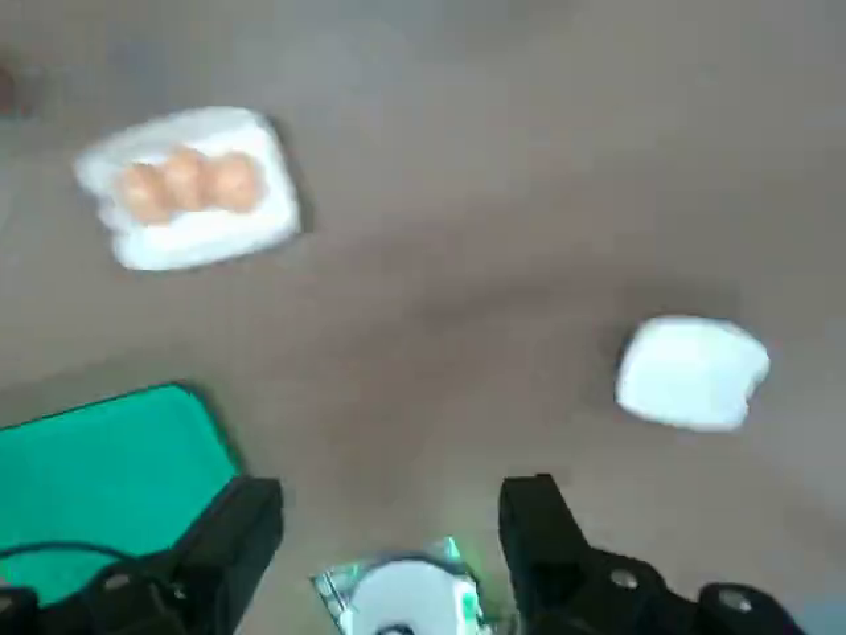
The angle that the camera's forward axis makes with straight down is 20 deg.
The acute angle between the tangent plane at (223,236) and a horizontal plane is 7 deg.
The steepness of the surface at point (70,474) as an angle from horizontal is 1 deg.
